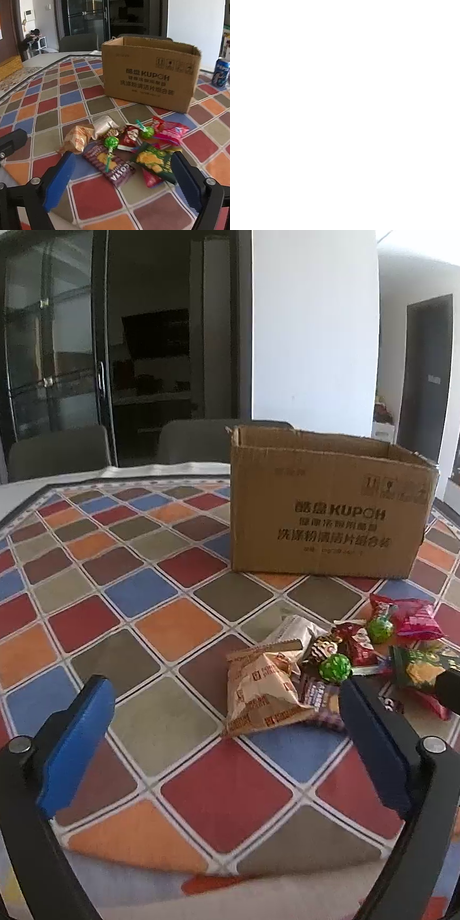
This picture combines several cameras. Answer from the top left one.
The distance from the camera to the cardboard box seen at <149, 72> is 290 millimetres.
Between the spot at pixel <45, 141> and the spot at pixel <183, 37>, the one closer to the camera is the spot at pixel <45, 141>.
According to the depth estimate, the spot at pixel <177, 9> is 988 millimetres from the camera.
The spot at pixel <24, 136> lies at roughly 120 millimetres from the camera.
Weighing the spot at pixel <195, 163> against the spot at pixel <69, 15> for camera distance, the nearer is the spot at pixel <195, 163>.
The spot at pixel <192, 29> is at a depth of 1052 millimetres.
